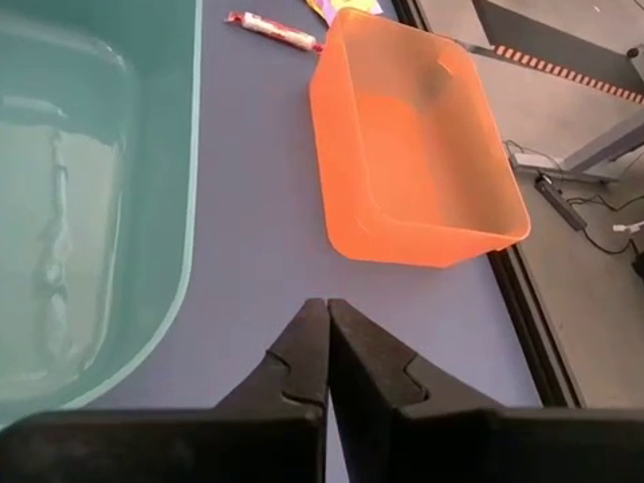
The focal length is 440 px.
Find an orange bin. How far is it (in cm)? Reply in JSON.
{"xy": [424, 205], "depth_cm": 35.3}
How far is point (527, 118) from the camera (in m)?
2.122
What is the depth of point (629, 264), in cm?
188.9
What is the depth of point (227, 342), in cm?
24.9
